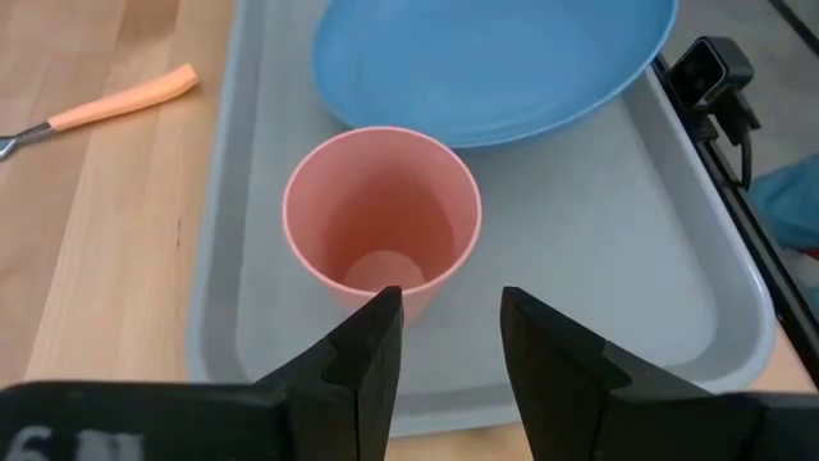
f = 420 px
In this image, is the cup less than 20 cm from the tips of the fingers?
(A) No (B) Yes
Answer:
(B) Yes
